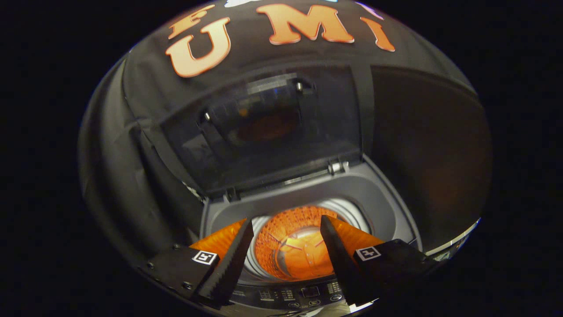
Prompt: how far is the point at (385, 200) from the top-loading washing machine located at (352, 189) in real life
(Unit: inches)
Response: 3.6 inches

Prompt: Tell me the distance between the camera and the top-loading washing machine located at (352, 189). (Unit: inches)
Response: 11.3 inches

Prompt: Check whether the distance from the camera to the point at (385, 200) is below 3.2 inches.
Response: no

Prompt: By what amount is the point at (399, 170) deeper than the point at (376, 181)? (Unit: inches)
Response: 1.5 inches

